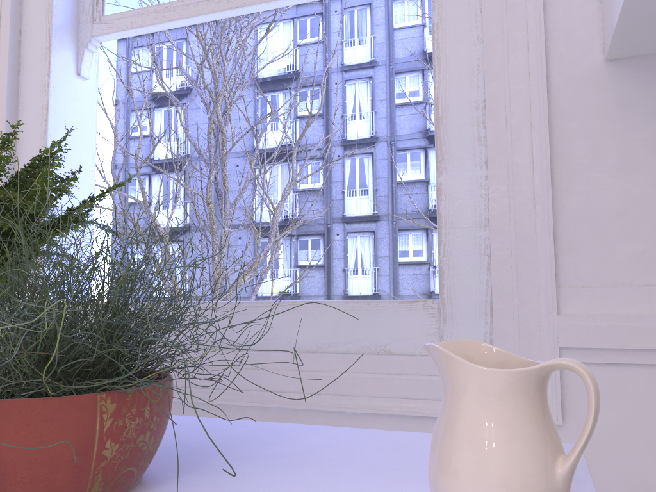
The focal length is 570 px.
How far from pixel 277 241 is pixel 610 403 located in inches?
102

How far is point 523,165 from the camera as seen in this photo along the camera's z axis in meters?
1.06

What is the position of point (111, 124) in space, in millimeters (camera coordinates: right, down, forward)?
(-1194, -670, 3136)

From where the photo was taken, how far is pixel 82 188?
5.31 ft

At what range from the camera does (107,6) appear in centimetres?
162

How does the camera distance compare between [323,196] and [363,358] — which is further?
[323,196]

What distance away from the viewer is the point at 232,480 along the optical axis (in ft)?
1.98

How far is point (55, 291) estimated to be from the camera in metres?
0.58

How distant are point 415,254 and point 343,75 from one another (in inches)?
64.6

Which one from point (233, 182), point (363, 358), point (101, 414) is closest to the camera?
point (101, 414)

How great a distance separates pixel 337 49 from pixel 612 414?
14.4ft

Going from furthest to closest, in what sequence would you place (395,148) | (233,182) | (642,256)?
1. (233,182)
2. (395,148)
3. (642,256)

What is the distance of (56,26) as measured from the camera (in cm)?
155

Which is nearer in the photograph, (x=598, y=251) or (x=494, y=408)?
(x=494, y=408)

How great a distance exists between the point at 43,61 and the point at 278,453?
52.3 inches

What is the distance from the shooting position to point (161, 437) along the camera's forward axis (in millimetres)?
592

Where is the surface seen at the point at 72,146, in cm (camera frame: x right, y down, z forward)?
(-71, -28, 159)

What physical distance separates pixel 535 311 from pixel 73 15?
147 cm

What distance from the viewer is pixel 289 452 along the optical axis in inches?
27.9

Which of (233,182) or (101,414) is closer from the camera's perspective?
(101,414)

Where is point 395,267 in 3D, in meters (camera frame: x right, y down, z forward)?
(0.54, 0.17, 4.53)

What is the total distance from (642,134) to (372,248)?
3620 mm

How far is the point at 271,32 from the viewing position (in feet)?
16.7
